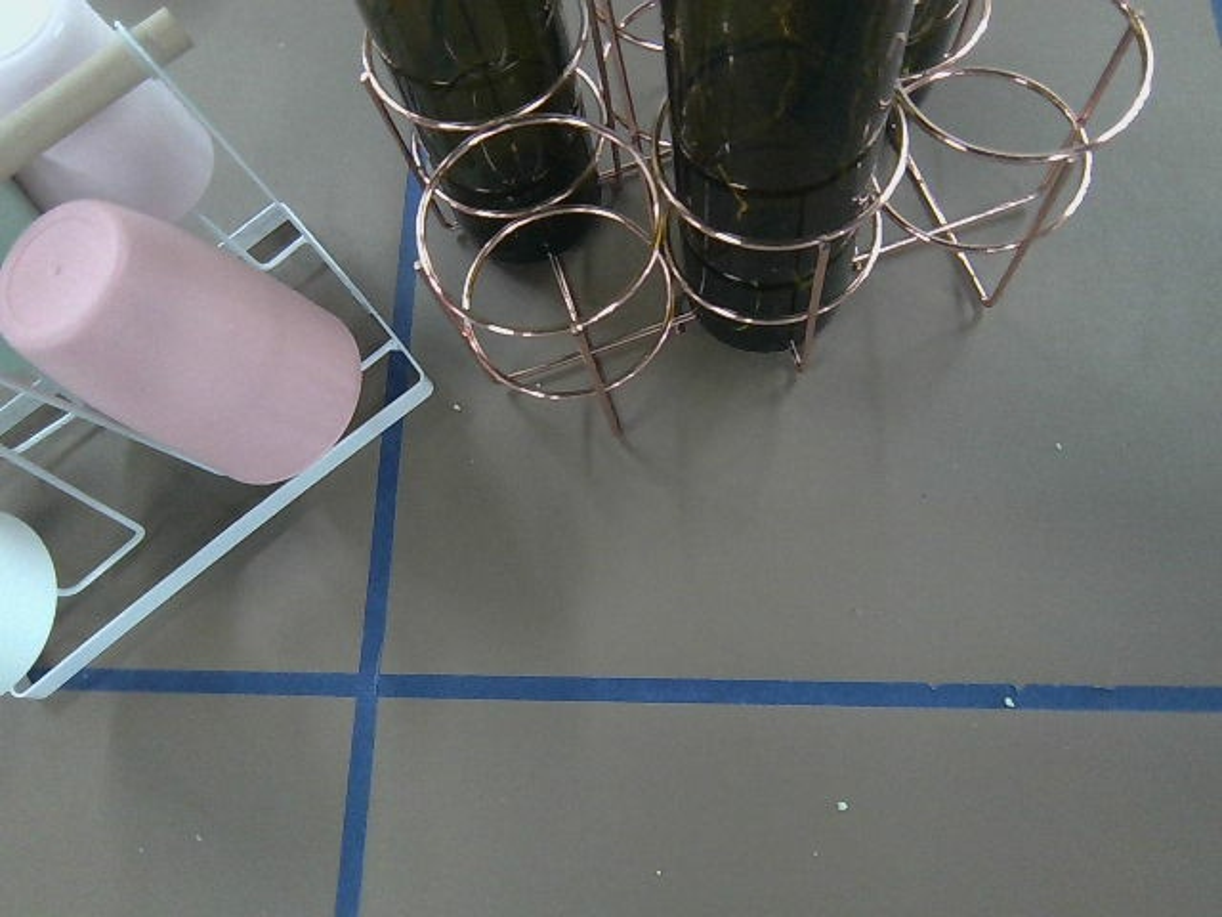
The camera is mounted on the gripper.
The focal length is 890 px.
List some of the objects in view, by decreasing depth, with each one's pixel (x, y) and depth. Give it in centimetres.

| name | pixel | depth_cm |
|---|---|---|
| copper wire bottle rack | [650, 348] | 41.0 |
| white wire dish rack | [126, 520] | 39.5 |
| white cup | [144, 151] | 34.3 |
| green cup | [16, 211] | 32.5 |
| dark glass bottle | [447, 60] | 31.4 |
| pink plastic cup | [168, 335] | 27.6 |
| dark glass bottle | [779, 109] | 25.9 |

